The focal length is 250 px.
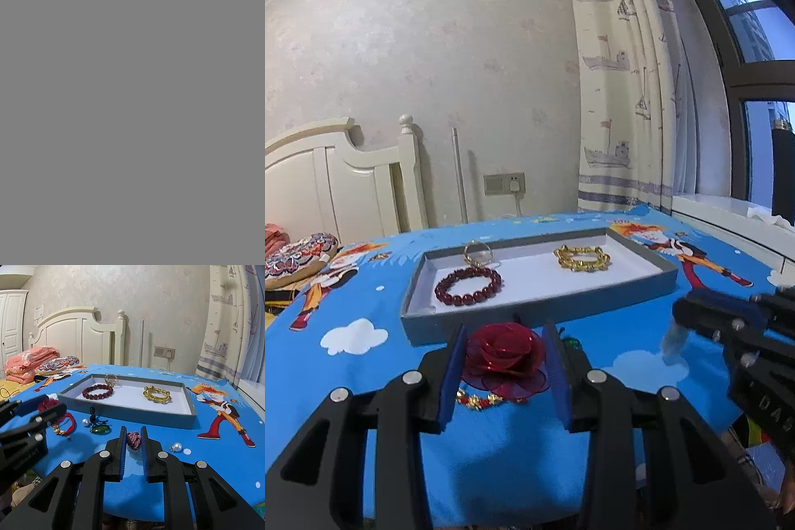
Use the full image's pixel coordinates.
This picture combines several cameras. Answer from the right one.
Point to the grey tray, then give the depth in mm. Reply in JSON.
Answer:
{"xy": [539, 316], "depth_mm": 217}

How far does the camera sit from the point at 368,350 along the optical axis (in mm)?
191

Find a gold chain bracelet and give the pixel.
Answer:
[581,259]

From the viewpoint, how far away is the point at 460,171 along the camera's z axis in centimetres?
91.1

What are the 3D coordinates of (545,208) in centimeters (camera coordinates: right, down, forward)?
(7.1, -25.4, 110.8)

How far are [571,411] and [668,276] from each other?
0.232 meters

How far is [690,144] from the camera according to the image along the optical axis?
58.4cm

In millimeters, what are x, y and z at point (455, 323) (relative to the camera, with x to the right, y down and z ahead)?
(-62, 49, 199)

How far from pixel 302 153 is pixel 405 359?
1.232 metres

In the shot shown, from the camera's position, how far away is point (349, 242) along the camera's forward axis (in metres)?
0.936

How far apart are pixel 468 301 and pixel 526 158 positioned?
2.974 feet

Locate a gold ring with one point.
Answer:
(479, 251)

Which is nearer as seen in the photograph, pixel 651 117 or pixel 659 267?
pixel 659 267

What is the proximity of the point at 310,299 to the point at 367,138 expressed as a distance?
2.963ft

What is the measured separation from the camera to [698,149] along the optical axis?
60.4cm

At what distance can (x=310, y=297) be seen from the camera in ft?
0.905

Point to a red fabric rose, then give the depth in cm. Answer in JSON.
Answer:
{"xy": [504, 355], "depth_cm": 10.4}

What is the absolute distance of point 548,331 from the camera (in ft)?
0.355

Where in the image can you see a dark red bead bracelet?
(468, 283)

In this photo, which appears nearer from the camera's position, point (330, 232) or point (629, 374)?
point (629, 374)

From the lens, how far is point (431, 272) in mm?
330

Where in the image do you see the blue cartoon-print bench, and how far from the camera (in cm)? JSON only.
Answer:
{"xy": [302, 359], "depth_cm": 16.2}

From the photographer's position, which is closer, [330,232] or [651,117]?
[651,117]
